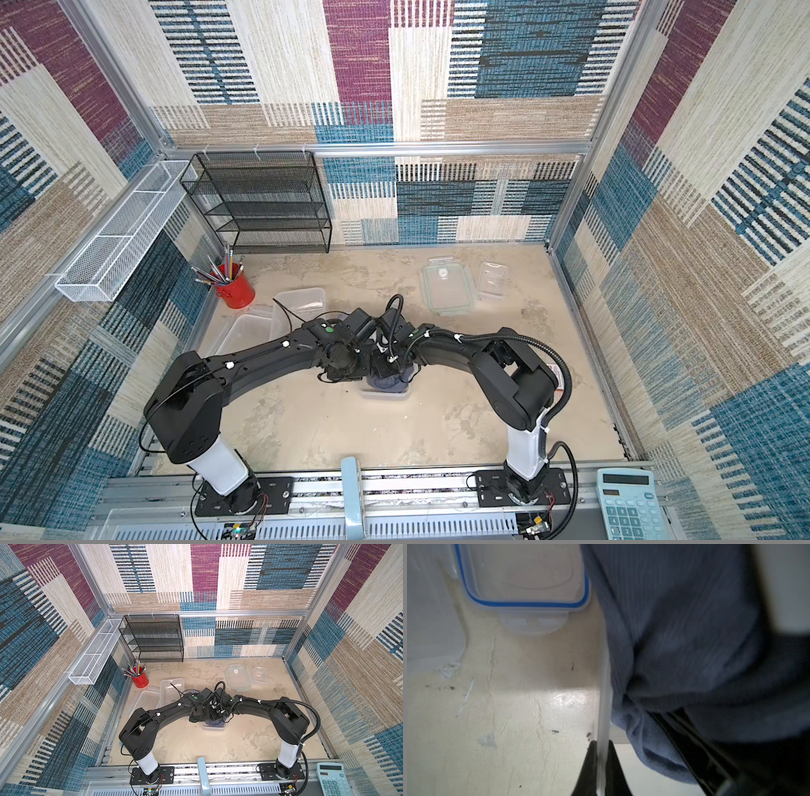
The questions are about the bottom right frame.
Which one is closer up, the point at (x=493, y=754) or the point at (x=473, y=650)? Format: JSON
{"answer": "point at (x=473, y=650)"}
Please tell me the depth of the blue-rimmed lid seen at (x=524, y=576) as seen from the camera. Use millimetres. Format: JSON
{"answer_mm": 98}
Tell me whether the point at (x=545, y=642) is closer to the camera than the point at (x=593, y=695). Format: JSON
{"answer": true}
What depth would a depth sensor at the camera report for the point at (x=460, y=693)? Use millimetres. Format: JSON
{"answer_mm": 116}
